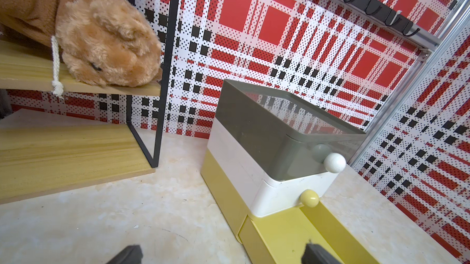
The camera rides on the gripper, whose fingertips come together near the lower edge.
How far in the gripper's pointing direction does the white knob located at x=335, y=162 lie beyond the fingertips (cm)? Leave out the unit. 16.0
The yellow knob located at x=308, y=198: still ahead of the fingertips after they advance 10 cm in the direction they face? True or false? True.
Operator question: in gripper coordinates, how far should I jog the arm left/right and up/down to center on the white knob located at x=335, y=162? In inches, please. 6.4 right, then 1.4 down
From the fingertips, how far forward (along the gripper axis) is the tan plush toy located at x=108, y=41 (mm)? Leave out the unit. 175
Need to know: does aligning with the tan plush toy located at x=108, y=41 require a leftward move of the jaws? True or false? True.
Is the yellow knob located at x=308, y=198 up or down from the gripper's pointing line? down
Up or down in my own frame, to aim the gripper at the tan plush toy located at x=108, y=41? up
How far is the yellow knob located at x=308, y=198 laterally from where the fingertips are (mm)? 144 right
